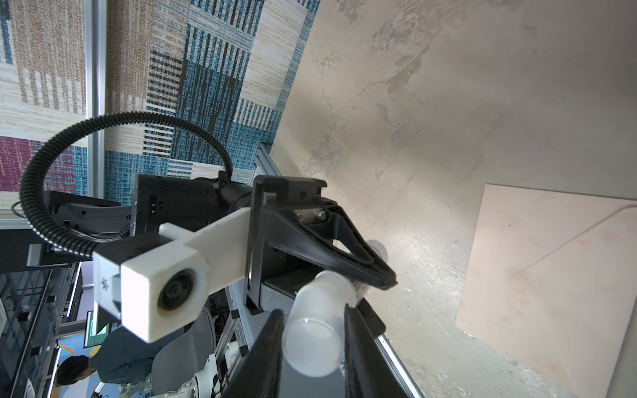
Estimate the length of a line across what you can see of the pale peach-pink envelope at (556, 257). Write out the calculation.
True size ≈ 16.2 cm
Opposite edges: (532, 369), (571, 193)
Apparent size = sqrt((571 - 532)^2 + (369 - 193)^2) = 180 px
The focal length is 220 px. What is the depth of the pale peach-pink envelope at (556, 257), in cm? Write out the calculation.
Depth = focal length * true size / apparent size = 220 * 16.2 / 180 = 19.8 cm
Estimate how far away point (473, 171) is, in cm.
26.3
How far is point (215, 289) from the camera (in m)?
0.15
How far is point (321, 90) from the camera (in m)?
0.50
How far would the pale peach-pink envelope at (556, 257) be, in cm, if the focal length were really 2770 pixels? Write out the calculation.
Depth = focal length * true size / apparent size = 2770 * 16.2 / 180 = 249.3 cm
